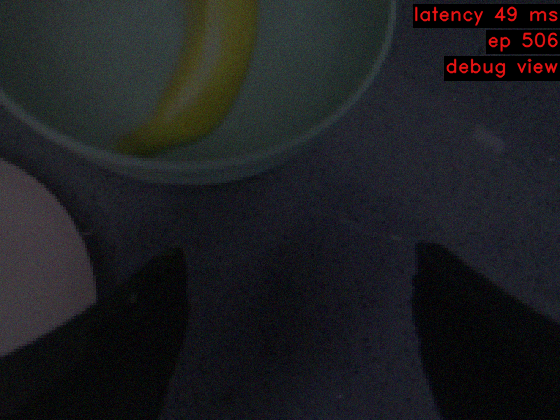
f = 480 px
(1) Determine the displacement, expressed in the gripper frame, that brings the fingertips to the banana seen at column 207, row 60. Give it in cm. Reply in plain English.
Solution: Estimate: 4.5 centimeters to the left, 3.6 centimeters up and 15.5 centimeters forward.
